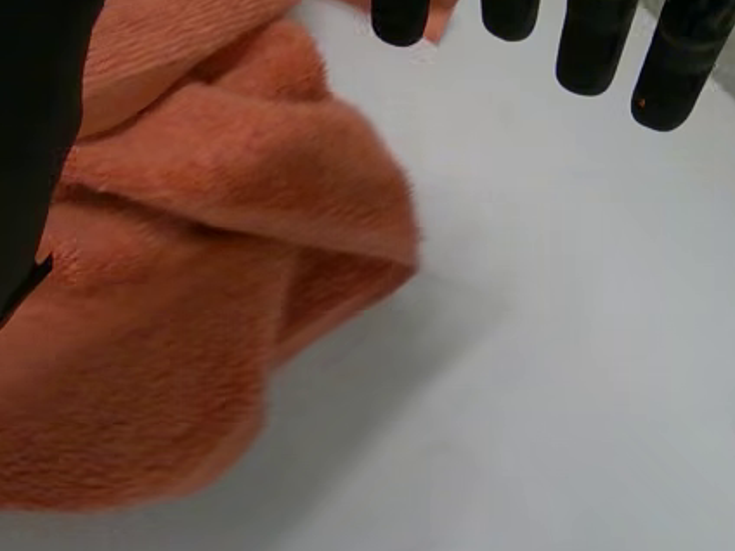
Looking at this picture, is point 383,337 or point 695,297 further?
point 695,297

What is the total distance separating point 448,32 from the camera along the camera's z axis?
41.9cm

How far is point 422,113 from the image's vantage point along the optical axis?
1.171 feet

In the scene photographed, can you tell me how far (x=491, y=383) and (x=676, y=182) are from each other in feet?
0.885

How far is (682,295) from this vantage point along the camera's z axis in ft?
1.265

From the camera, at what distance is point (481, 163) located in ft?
1.175

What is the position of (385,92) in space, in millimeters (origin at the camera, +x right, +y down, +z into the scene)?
(9, -94, 351)

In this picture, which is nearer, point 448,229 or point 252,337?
point 252,337

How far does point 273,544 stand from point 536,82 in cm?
34.4

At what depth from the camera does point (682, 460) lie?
1.010 ft

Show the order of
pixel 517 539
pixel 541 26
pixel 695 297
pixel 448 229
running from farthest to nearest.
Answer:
pixel 541 26, pixel 695 297, pixel 448 229, pixel 517 539

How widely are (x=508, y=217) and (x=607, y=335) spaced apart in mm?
75

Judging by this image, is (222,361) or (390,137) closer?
(222,361)

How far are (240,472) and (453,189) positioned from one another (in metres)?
0.182

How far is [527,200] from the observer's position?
0.361 m

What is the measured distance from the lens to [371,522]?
218mm

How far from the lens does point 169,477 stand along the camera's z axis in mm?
178

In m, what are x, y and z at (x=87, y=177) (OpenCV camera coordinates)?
(-0.083, -0.029, 0.204)

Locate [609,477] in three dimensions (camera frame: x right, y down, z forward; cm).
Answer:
(10.0, 8.4, 28.0)

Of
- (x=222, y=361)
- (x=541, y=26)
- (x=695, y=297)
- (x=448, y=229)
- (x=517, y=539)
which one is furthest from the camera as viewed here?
(x=541, y=26)

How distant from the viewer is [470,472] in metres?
0.248

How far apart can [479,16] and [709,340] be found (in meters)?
0.249

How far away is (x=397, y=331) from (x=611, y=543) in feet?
0.382
